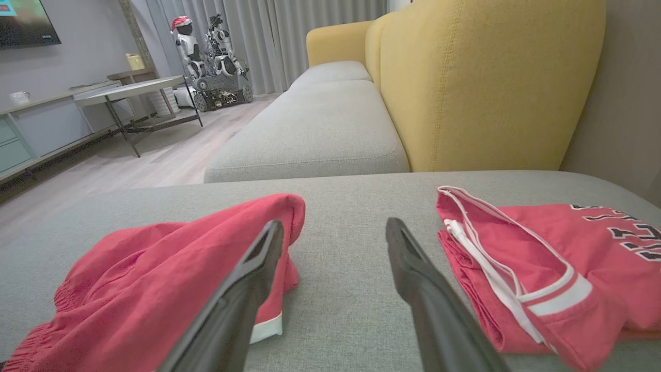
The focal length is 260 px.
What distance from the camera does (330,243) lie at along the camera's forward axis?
304 millimetres

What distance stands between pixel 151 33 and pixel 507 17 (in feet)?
14.115

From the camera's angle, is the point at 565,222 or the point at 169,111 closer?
the point at 565,222

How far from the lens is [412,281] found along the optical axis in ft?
0.262

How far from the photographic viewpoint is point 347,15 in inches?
123.17

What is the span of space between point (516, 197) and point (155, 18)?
4.596m

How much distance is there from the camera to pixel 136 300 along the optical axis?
208 mm

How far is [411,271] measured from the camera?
0.081 meters

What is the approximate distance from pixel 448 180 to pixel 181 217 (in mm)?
436

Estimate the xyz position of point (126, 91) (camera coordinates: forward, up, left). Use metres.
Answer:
(1.748, 0.813, 1.445)

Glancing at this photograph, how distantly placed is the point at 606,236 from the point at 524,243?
2.70 inches

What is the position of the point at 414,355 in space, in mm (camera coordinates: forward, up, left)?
(194, -116, -65)

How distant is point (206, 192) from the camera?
0.478m

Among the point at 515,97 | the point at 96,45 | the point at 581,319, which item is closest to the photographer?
the point at 581,319

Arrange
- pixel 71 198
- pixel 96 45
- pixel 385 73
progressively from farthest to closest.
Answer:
pixel 96 45
pixel 71 198
pixel 385 73

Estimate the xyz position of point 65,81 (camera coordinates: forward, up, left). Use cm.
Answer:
(215.7, 112.3, 238.6)

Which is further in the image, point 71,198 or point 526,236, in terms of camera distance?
point 71,198

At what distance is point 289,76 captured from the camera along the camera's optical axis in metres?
3.561

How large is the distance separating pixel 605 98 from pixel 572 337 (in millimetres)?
534

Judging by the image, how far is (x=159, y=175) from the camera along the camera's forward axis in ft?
5.157

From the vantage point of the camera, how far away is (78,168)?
1895mm

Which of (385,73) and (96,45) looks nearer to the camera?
(385,73)

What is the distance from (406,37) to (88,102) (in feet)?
7.394
